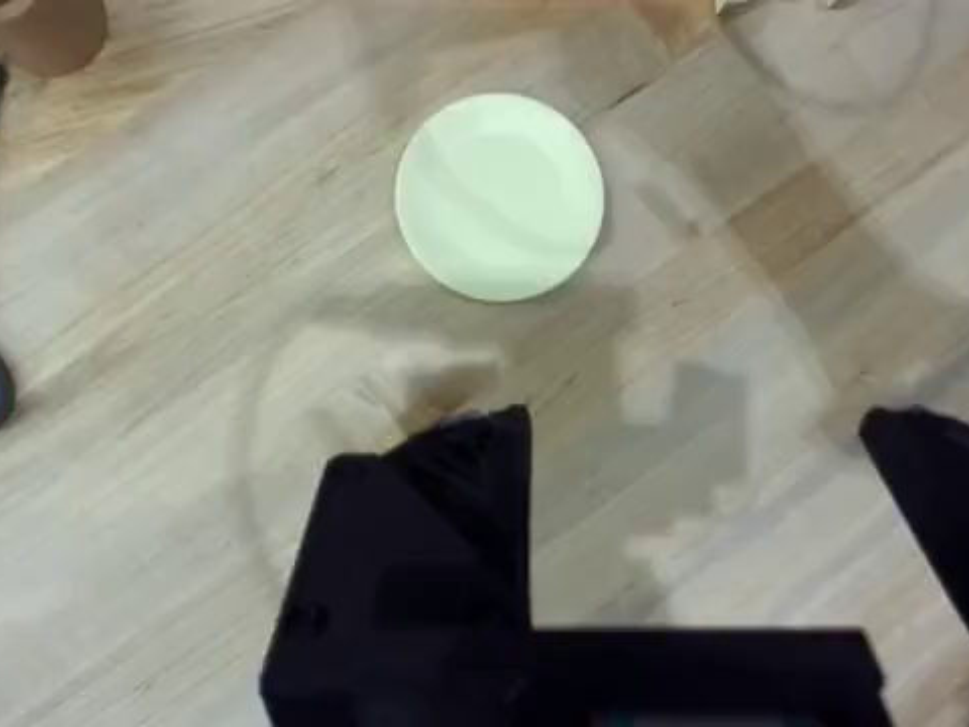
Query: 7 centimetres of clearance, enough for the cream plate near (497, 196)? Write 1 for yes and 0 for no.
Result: 0
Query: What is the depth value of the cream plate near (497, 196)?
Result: approx. 40.9 centimetres
